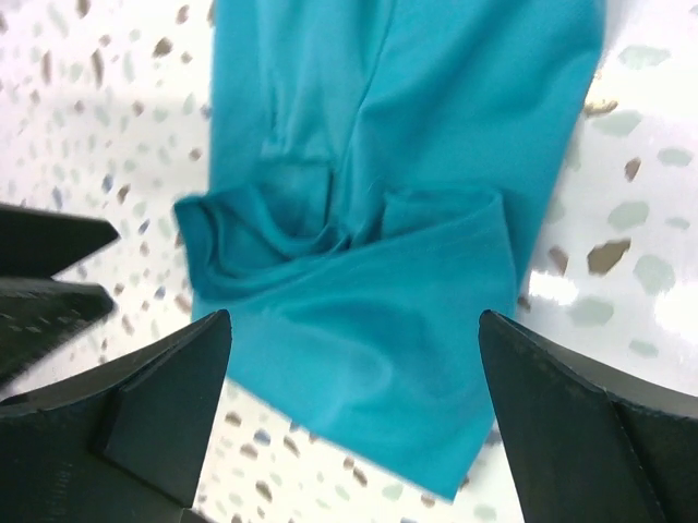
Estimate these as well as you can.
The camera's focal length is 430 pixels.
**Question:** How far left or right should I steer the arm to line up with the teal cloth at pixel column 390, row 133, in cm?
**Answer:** Right 1.7 cm

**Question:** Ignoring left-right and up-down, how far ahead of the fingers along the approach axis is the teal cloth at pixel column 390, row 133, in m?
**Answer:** About 0.102 m

